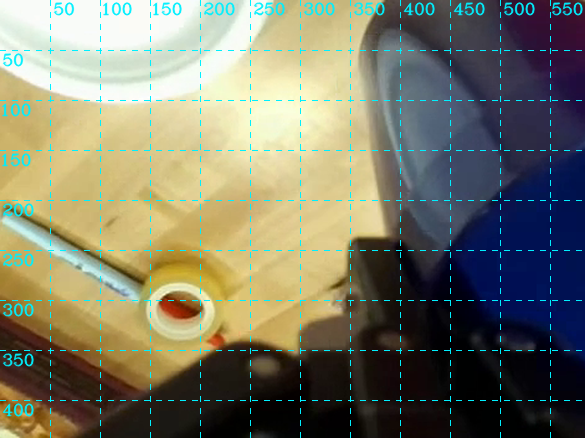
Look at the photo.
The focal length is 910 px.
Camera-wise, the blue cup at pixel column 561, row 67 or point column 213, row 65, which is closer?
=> the blue cup at pixel column 561, row 67
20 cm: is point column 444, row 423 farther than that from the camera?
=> no
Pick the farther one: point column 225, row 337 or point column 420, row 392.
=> point column 225, row 337
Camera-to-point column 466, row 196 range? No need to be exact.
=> 15 cm
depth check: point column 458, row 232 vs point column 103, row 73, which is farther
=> point column 103, row 73
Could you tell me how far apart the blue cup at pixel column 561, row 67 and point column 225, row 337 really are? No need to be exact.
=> 38 cm
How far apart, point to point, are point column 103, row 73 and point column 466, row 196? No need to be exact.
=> 26 cm
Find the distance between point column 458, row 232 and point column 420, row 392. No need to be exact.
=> 4 cm
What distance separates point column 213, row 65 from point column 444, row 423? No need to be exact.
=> 28 cm
